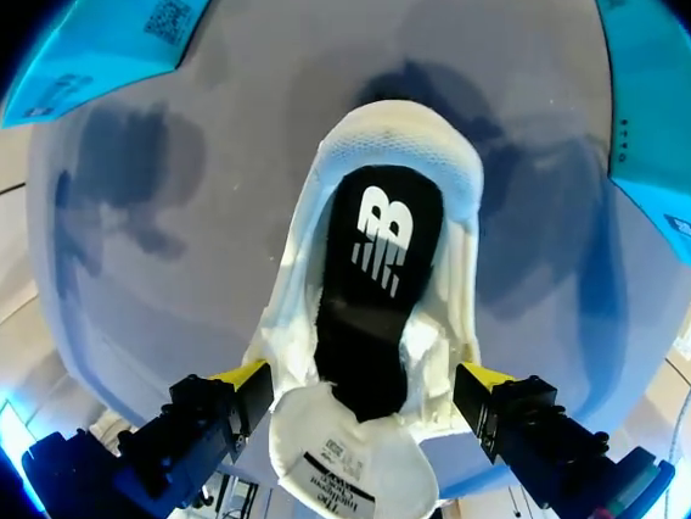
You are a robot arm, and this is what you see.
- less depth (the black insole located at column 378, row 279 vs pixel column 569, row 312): the black insole located at column 378, row 279
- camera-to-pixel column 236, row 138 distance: 162 mm
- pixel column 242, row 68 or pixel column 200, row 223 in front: pixel column 242, row 68
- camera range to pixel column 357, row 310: 151 mm
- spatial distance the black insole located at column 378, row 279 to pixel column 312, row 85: 139 mm
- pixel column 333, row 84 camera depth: 147 mm
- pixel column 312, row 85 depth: 148 mm
